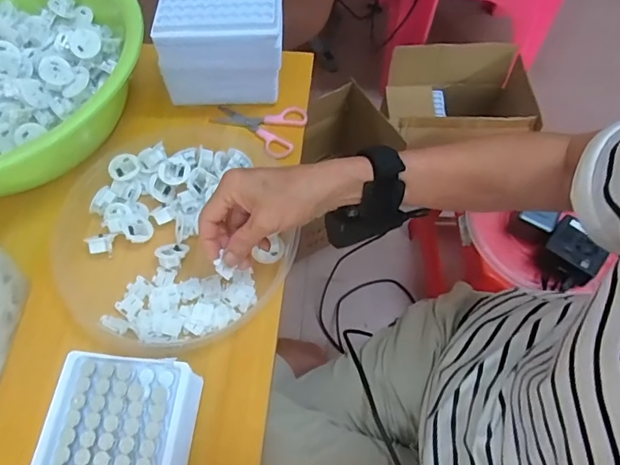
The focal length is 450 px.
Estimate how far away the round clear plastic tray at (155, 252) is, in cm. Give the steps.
Edges: (52, 238), (300, 238)
Actual size ≈ 25.4 cm
Size in the image = 300 - 52 = 248 px
Depth = focal length · actual size / size in the image = 450 · 25.4 / 248 = 46.1 cm
